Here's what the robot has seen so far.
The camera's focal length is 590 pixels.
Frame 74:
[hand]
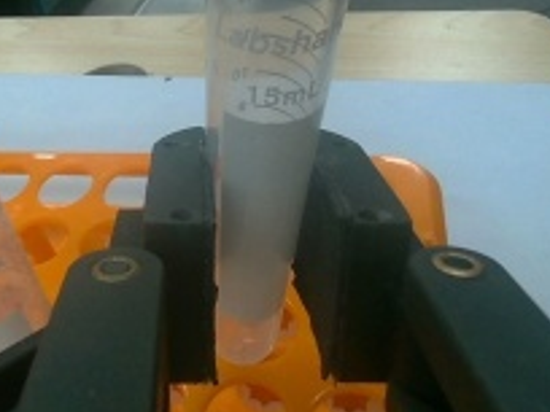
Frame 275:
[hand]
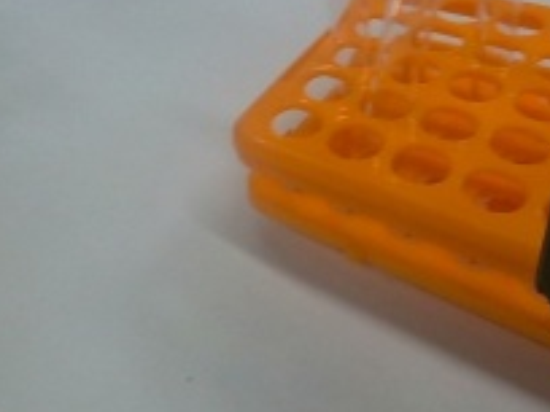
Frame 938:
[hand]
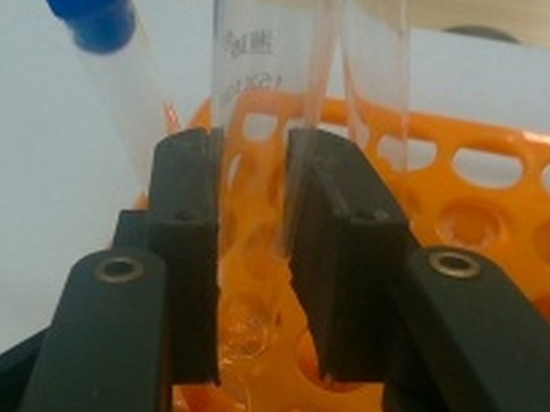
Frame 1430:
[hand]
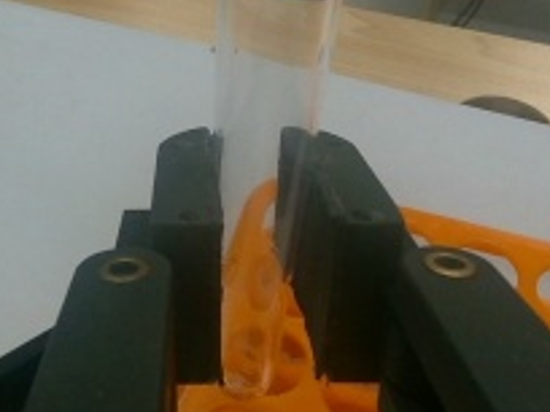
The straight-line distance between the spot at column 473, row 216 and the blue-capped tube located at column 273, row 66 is 188 millimeters.
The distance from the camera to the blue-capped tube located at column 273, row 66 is 72 millimeters.
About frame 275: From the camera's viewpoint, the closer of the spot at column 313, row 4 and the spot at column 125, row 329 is the spot at column 125, row 329.
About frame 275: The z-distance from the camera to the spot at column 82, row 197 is 253 millimeters.
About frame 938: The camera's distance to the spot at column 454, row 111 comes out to 254 millimeters.
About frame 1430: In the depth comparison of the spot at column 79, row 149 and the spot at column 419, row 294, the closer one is the spot at column 419, row 294.
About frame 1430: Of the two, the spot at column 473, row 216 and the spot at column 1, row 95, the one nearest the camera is the spot at column 473, row 216.
